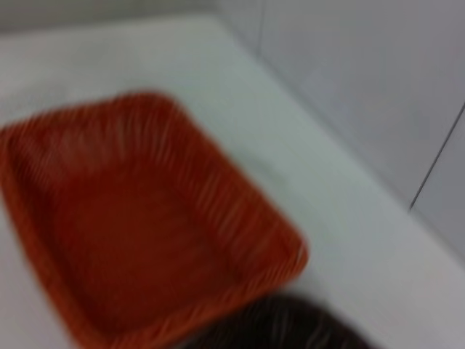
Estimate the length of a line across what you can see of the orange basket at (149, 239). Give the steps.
Actual span ≈ 20.6 cm
Edges: (32, 264), (228, 162)
Span in pixels = sqrt((228 - 32)^2 + (264 - 162)^2) = 221 px
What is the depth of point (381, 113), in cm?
53.6
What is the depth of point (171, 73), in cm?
69.3
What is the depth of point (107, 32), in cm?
76.6
